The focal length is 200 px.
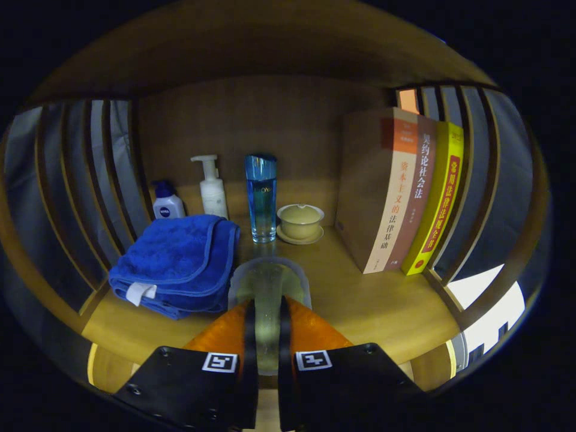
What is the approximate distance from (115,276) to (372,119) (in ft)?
1.494

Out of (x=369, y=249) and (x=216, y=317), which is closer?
(x=216, y=317)

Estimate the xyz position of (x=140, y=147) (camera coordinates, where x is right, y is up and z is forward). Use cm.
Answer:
(-31.5, 17.7, 31.4)

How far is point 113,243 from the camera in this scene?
0.802 feet

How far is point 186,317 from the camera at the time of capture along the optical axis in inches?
7.97

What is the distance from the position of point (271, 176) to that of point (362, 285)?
25.4 centimetres

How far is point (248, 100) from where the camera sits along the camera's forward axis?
311 mm

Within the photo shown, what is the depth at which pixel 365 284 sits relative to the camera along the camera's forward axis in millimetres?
281

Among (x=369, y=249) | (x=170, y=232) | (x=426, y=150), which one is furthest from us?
(x=369, y=249)

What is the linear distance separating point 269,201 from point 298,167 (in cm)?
10.9

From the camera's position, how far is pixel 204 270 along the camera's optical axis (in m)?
0.222

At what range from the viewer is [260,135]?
0.349 m

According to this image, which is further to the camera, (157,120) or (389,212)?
(157,120)

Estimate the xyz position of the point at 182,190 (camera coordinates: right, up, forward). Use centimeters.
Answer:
(-22.8, 6.6, 38.0)

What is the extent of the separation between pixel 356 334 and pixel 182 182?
440mm

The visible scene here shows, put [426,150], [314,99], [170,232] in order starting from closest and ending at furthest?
[426,150], [170,232], [314,99]

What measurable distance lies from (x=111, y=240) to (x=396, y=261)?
50.7 centimetres

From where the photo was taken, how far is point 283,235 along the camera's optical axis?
1.248 ft

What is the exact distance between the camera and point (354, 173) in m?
0.331

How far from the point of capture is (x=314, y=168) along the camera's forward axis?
394mm

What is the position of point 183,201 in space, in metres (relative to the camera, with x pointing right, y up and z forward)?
(-0.230, 0.040, 0.391)

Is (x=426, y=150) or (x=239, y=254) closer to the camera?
(x=426, y=150)

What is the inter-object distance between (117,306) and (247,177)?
0.337 metres
